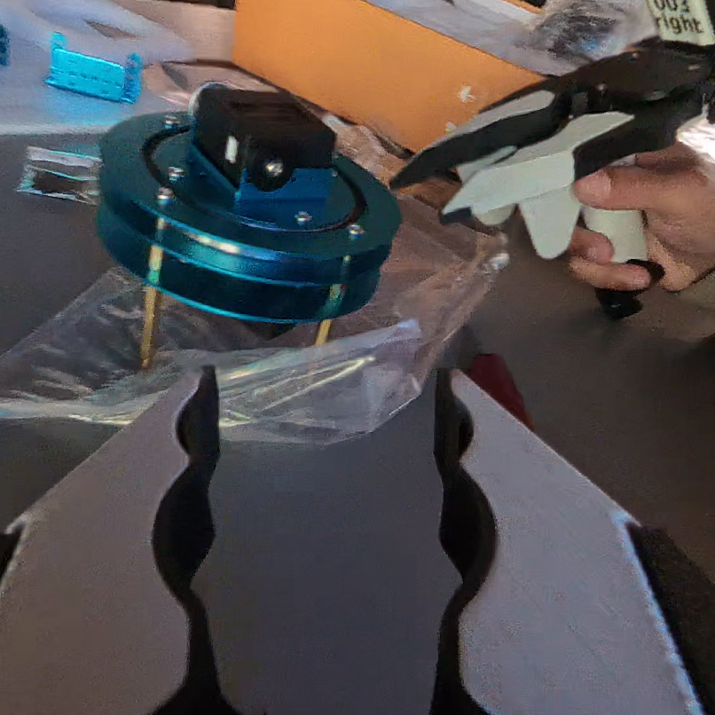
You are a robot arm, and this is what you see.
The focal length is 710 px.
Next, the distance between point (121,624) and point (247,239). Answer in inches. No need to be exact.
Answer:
Approximately 7 inches
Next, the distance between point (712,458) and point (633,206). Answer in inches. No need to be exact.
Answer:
Approximately 5 inches
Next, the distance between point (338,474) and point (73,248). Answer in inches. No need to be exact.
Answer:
Approximately 7 inches
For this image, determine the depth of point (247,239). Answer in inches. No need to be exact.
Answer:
Approximately 10 inches
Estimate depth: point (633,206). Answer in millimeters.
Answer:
Approximately 392 millimeters
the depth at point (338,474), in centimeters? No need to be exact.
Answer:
Approximately 28 centimeters
